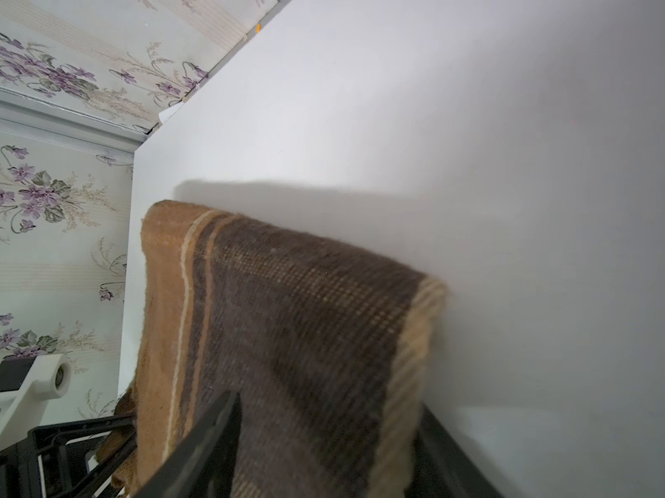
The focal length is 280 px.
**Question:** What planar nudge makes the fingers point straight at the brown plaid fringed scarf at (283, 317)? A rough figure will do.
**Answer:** left by 1 cm; up by 2 cm

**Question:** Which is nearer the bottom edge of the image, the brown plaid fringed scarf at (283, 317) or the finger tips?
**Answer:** the finger tips

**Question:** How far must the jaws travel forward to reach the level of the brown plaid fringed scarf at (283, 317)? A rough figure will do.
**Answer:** 2 cm

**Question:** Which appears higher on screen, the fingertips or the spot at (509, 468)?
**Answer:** the fingertips

